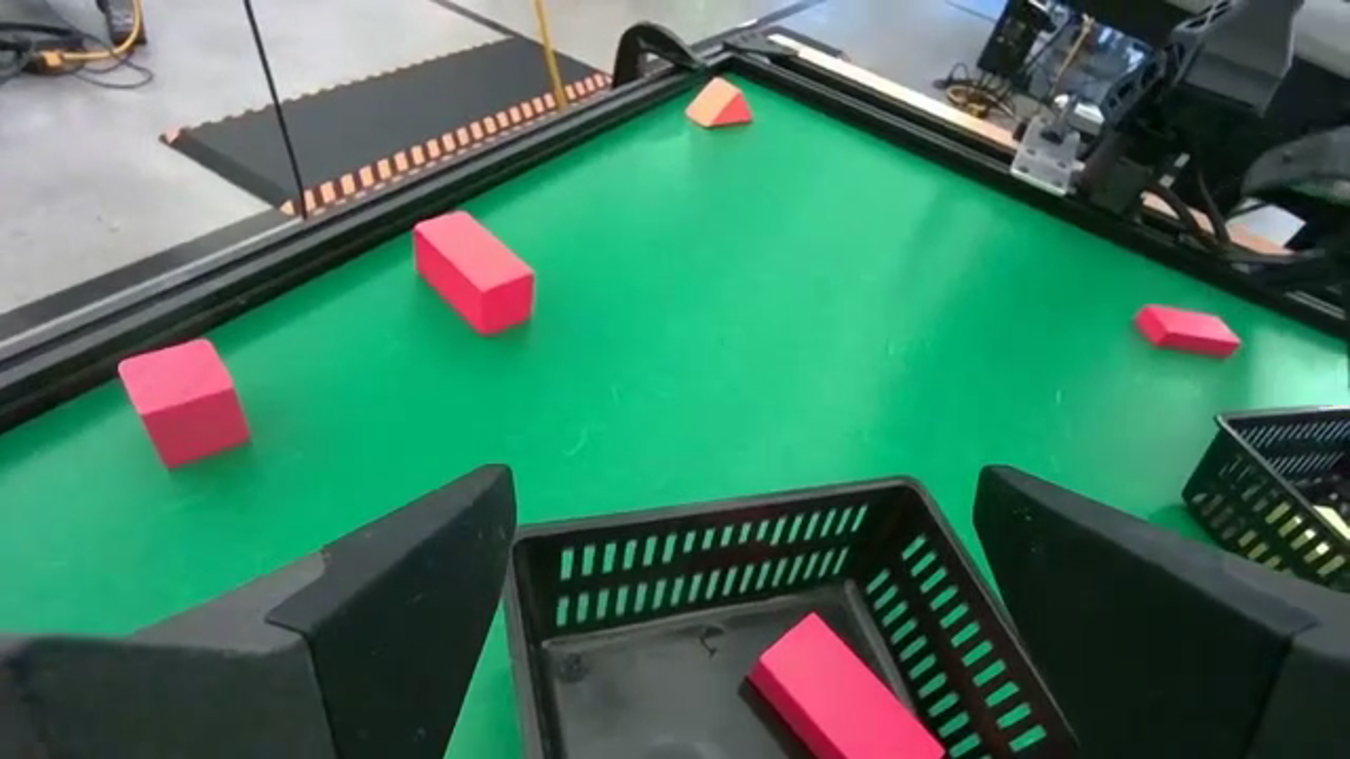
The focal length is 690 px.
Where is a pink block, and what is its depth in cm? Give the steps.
Position in the image: (176, 378)
Edges: (164, 349), (204, 455)
Span in pixels = √((204 − 164)² + (455 − 349)²) = 113 px
True span ≈ 4.2 cm
Distance = focal length × true span ÷ span in pixels = 690 × 4.2 ÷ 113 = 25.6 cm
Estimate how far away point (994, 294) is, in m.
0.474
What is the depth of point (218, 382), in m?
0.250
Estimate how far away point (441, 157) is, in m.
2.021
